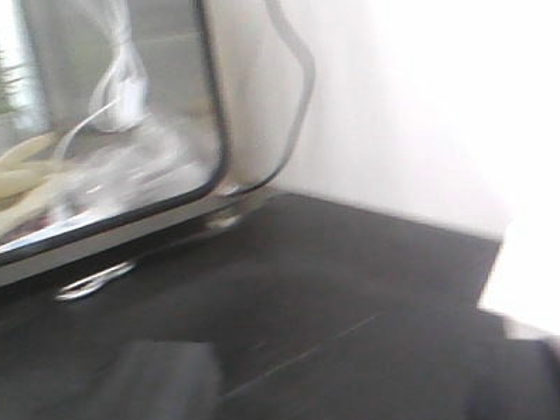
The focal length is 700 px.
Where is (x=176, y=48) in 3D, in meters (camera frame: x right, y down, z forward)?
(-0.138, -0.216, 0.952)

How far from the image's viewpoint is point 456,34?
799mm

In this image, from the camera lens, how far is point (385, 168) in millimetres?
965

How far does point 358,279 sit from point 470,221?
162 millimetres

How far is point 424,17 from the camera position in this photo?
0.83 metres

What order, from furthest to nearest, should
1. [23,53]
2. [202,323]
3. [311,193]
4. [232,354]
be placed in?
1. [311,193]
2. [23,53]
3. [202,323]
4. [232,354]

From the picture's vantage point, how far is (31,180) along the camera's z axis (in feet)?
3.01

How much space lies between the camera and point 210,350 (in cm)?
67.7

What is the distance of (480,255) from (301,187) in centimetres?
39.1

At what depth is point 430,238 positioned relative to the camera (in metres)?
0.90

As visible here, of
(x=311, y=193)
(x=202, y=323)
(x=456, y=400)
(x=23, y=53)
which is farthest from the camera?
(x=311, y=193)

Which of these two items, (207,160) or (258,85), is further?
(258,85)

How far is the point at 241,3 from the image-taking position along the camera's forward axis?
1.11 meters

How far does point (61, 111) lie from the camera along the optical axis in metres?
0.92

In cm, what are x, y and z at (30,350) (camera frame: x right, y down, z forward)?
(-26.2, 14.9, 77.5)

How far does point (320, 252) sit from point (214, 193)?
0.573ft

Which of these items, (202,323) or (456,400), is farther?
(202,323)

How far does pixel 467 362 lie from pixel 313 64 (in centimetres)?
56.4

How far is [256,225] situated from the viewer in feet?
3.50

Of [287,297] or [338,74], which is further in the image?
[338,74]

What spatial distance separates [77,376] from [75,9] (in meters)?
0.46

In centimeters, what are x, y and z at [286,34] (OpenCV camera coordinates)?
(1.0, -26.4, 105.1)

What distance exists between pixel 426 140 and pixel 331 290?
235mm
